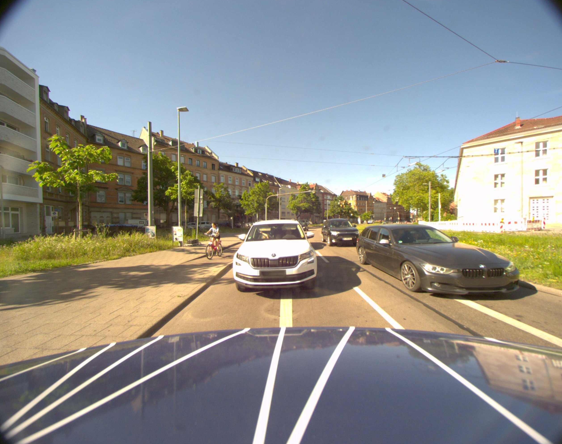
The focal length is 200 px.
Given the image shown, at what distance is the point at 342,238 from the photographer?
11355mm

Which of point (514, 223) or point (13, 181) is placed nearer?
point (514, 223)

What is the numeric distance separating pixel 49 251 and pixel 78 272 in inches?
122

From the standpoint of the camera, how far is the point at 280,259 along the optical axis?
4068 millimetres

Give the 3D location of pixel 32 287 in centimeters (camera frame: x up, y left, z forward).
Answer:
(-159, 602, 503)

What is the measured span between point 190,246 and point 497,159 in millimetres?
44692

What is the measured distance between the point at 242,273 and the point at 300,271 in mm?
1135

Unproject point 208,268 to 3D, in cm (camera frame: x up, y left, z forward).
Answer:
(-171, 264, 755)

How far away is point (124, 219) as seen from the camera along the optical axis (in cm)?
4019

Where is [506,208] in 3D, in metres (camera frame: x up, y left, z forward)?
(1.82, -31.09, 27.48)

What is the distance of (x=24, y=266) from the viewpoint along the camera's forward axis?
23.3 ft

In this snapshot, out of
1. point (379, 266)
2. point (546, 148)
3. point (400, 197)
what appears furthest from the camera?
point (400, 197)

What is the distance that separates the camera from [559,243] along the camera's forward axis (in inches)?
329

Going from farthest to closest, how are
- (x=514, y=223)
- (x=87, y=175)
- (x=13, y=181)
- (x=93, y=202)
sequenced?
(x=93, y=202) > (x=13, y=181) > (x=514, y=223) > (x=87, y=175)

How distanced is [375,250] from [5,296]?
8839 mm

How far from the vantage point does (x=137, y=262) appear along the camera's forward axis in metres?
8.12

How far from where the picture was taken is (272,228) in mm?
5690

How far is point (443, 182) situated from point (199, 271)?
65396 mm

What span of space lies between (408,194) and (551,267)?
56099 millimetres

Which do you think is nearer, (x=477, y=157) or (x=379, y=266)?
(x=379, y=266)

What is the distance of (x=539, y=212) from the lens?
84.7 ft

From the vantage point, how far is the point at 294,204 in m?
55.3

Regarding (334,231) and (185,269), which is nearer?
(185,269)
